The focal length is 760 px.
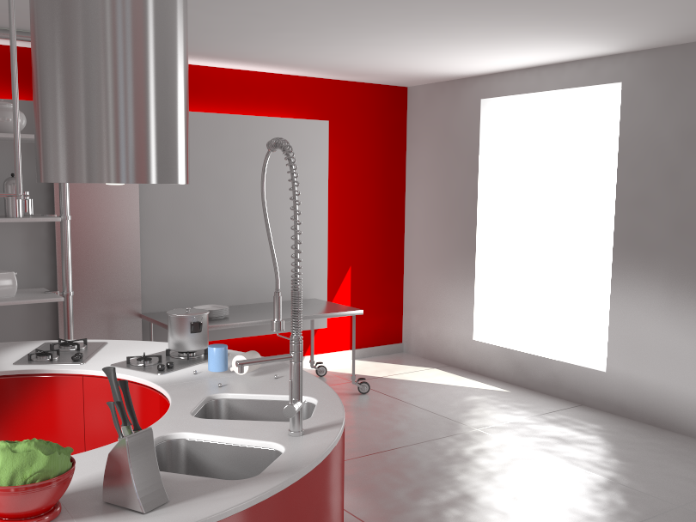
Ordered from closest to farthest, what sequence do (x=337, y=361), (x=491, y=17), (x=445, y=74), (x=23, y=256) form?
(x=491, y=17) < (x=23, y=256) < (x=445, y=74) < (x=337, y=361)

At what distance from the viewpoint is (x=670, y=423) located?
5.22 m

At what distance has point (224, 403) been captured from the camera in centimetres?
282

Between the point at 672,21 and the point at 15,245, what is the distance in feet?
14.4

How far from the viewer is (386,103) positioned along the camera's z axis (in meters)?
7.25

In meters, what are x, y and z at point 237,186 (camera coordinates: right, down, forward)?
(-0.88, -0.59, 6.11)

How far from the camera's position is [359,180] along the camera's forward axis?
715cm

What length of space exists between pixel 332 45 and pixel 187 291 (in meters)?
2.18

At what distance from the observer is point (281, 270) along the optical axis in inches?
252

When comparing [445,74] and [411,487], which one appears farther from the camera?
[445,74]

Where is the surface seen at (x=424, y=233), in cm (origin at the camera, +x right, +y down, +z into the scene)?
(73, -26, 726)

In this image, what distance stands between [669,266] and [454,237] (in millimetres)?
2136

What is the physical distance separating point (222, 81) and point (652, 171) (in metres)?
3.39

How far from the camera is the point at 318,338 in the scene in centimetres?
704

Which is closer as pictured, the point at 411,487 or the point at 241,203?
the point at 411,487

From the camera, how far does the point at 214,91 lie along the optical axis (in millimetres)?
6252

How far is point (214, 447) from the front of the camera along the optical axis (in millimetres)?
2345

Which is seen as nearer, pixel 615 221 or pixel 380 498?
pixel 380 498

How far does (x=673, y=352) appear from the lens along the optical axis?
5.19 metres

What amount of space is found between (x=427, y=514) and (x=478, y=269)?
10.6 ft

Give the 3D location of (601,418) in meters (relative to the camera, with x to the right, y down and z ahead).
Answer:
(1.83, 1.14, 5.49)

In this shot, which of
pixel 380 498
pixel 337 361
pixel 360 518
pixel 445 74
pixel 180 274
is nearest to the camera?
pixel 360 518

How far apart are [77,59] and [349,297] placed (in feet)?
14.7
